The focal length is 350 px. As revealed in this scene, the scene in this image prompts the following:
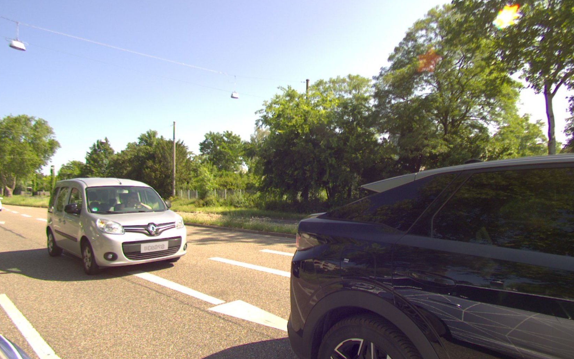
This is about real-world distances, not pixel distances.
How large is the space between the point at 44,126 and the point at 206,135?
4458 cm

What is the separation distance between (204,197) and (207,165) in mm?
14658

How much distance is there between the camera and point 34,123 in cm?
7803

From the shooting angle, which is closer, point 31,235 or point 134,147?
point 31,235

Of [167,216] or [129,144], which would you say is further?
[129,144]

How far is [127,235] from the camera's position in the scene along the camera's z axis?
612 centimetres

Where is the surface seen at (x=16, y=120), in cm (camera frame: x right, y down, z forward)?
(-5712, -1204, 7496)

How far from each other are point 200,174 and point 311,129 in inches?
906

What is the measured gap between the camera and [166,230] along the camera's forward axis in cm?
675

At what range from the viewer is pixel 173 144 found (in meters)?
48.8

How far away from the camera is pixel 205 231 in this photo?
526 inches

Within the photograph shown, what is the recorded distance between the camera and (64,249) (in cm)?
740

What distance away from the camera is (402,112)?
17.8 metres

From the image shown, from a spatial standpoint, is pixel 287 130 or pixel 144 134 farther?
pixel 144 134

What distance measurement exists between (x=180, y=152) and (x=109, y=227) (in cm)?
4745

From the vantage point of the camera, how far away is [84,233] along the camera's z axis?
6235 millimetres

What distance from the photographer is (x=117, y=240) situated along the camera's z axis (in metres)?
6.02

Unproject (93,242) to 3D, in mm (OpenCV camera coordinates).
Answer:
(-3371, 1064, 6094)

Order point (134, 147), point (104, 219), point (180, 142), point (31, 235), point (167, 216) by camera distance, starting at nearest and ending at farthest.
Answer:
point (104, 219) < point (167, 216) < point (31, 235) < point (180, 142) < point (134, 147)

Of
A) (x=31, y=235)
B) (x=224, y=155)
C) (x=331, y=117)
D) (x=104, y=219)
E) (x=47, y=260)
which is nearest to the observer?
(x=104, y=219)

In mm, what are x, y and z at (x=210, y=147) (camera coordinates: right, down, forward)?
(-13680, -5641, 62931)

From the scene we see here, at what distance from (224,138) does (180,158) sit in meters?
15.1

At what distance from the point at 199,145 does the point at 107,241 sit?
59556mm
